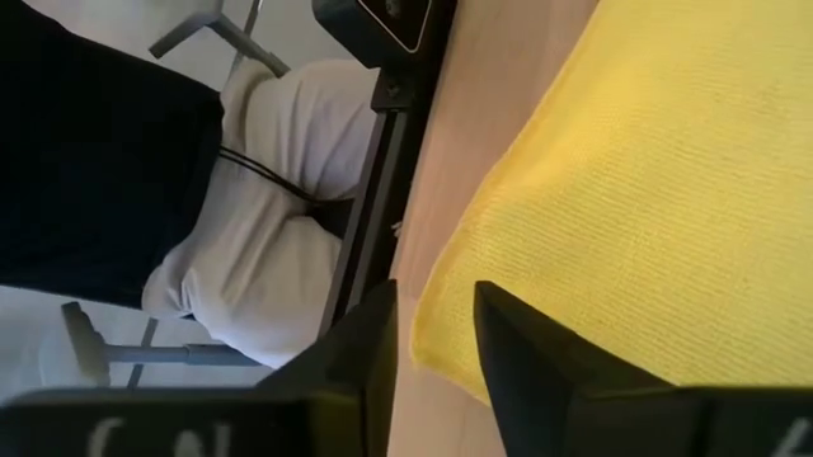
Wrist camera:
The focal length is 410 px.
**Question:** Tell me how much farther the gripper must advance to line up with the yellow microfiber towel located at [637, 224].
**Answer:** Still 1.1 inches.

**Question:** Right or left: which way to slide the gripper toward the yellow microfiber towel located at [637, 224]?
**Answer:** Confirmed: right.

